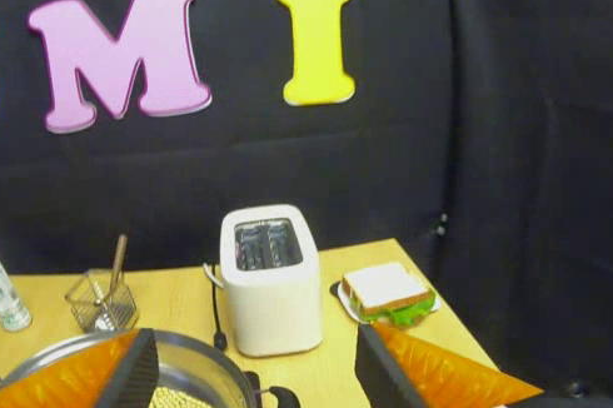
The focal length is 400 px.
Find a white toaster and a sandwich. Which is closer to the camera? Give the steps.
White toaster: pixel (270, 275), depth ≈ 46.8 cm
Sandwich: pixel (387, 293), depth ≈ 53.7 cm
Comparison: 46.8 < 53.7
Closer to the camera: white toaster
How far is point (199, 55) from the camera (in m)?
0.839
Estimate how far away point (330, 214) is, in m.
0.976
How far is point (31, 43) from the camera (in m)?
0.775
